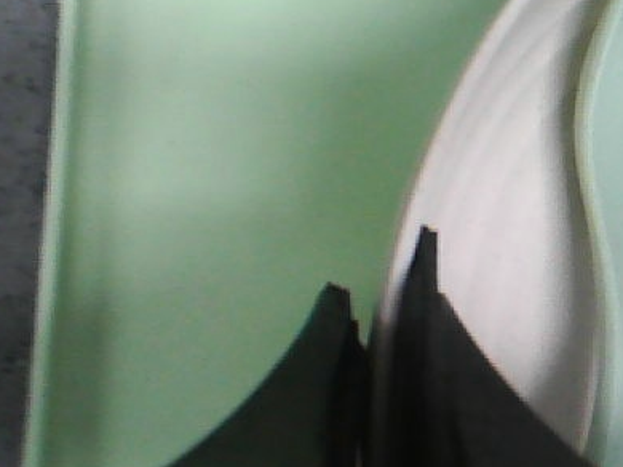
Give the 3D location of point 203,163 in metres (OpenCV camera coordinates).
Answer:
(-0.028, -0.018, 0.208)

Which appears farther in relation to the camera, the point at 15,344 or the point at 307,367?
the point at 15,344

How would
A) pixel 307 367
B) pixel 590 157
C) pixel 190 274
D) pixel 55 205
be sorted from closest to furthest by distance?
1. pixel 307 367
2. pixel 590 157
3. pixel 55 205
4. pixel 190 274

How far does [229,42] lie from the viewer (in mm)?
215

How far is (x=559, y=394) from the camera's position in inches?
6.36

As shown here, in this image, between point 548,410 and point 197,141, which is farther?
point 197,141

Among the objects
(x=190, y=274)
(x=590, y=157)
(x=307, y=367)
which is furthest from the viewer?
(x=190, y=274)

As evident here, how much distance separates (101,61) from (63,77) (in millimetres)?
15

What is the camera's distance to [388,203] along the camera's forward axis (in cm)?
22.6

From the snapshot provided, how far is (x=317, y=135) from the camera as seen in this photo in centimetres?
22.1

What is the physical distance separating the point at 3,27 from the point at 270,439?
0.15 m

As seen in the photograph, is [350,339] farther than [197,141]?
No

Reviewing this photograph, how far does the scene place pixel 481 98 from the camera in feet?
0.45

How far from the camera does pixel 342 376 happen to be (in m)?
0.10

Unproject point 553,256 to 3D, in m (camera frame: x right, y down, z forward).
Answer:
(0.050, 0.005, 0.160)

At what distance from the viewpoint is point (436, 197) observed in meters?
0.13

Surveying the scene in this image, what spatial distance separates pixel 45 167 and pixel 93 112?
17 mm

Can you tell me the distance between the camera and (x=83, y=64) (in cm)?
19.5

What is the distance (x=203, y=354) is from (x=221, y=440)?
0.414ft

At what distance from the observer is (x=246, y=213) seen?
0.21 metres

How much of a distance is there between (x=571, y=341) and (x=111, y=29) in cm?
13.5

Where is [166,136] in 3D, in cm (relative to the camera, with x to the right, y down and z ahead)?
(-3.7, -2.5, 20.6)

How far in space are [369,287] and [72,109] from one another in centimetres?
9.0
